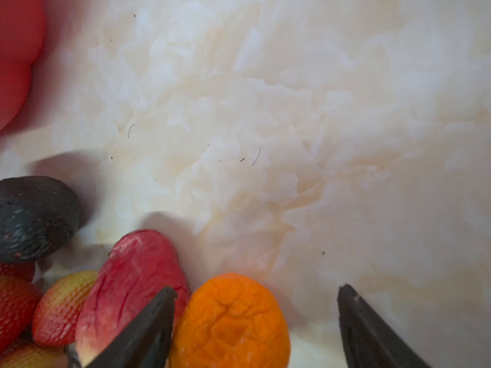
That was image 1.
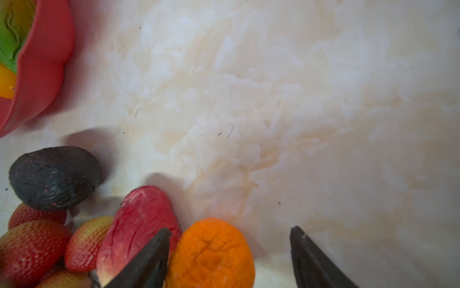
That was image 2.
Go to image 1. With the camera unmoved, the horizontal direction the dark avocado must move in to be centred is right.
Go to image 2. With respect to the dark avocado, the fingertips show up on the right side of the frame.
